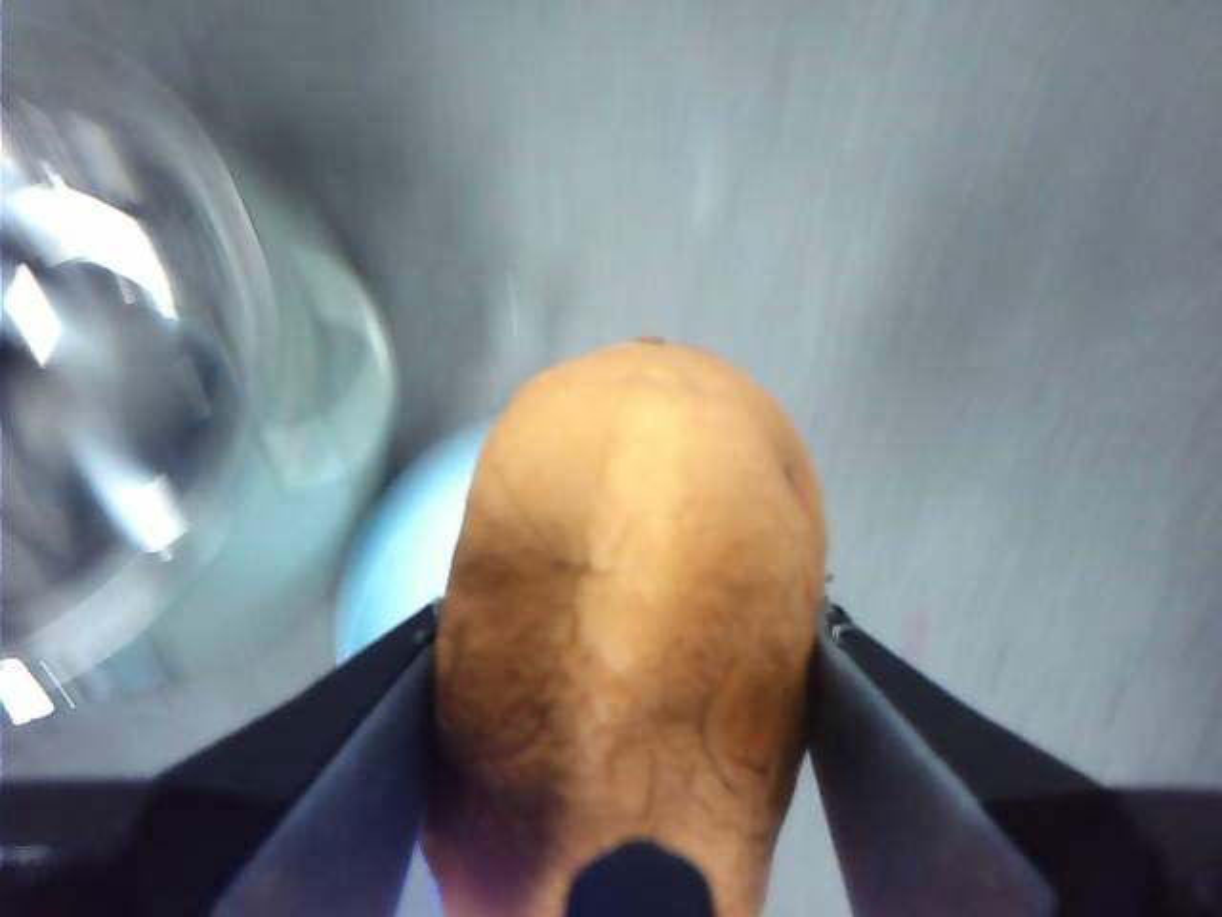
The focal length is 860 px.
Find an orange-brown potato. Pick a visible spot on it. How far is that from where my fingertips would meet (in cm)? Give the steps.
Where the fingertips would meet: at (625, 622), depth ≈ 13.4 cm
Orange-brown potato: at (625, 640), depth ≈ 9.8 cm
Ahead = object depth - fingertip depth = 9.8 - 13.4 = -3.6 cm
Right of the fingertips ≈ 0.0 cm
Down from the fingertips ≈ -0.5 cm
Straight-line distance = sqrt(ahead^2 + right^2 + down^2) = sqrt((-3.6)^2 + 0.0^2 + (-0.5)^2) = 3.6 cm
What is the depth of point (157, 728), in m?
0.403
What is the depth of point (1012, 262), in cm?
41.1
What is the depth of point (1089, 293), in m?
0.407
